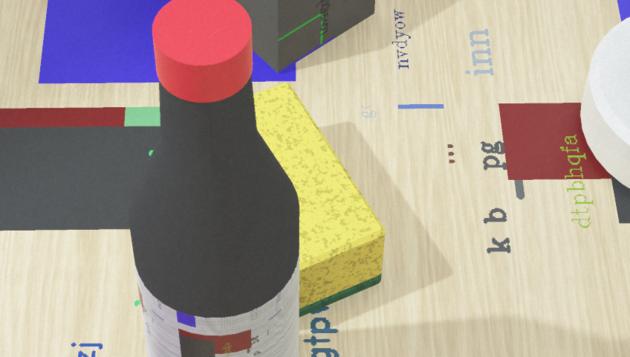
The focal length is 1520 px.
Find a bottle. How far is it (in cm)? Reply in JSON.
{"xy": [213, 200], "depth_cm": 49.6}
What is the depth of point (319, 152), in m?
0.673
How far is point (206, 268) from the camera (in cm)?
51.1
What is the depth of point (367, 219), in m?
0.651
